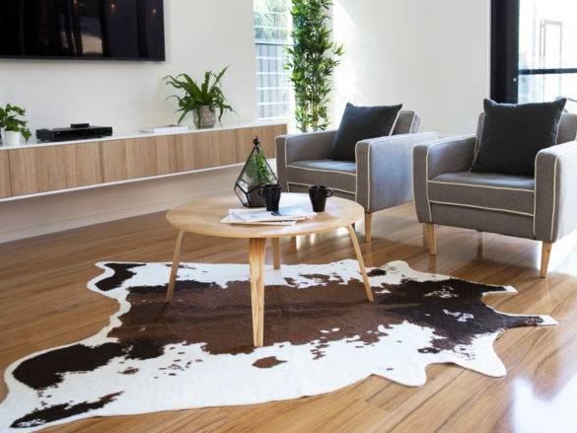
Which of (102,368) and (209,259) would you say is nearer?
(102,368)

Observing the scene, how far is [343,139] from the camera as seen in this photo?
4.40 metres

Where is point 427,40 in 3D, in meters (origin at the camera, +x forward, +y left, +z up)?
(5.60, -1.18, 1.48)

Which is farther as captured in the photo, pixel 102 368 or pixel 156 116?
pixel 156 116

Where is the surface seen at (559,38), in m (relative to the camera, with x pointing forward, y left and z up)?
(4.91, -2.01, 1.32)

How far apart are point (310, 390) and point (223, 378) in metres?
0.30

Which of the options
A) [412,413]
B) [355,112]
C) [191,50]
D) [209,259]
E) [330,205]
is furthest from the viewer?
[191,50]

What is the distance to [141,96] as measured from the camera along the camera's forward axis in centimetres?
498

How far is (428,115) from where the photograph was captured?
18.6 feet

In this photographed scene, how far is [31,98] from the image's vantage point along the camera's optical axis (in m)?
4.33

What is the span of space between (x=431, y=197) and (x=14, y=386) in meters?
2.31

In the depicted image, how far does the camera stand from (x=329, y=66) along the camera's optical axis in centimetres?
615

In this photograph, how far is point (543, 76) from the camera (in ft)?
16.5

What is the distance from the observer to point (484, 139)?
3761mm

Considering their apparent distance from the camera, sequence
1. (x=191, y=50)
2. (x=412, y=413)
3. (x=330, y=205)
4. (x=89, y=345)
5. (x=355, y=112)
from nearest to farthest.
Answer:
1. (x=412, y=413)
2. (x=89, y=345)
3. (x=330, y=205)
4. (x=355, y=112)
5. (x=191, y=50)

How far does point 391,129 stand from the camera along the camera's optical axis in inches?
168

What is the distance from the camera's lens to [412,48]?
5701mm

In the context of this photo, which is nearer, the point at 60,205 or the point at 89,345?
the point at 89,345

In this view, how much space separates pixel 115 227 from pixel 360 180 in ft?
5.91

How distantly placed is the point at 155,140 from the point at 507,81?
2.77 metres

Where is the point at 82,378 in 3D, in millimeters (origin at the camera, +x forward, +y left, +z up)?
(2201, 684, -537)

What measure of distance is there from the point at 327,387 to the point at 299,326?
1.65 feet

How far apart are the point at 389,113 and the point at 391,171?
0.52 metres
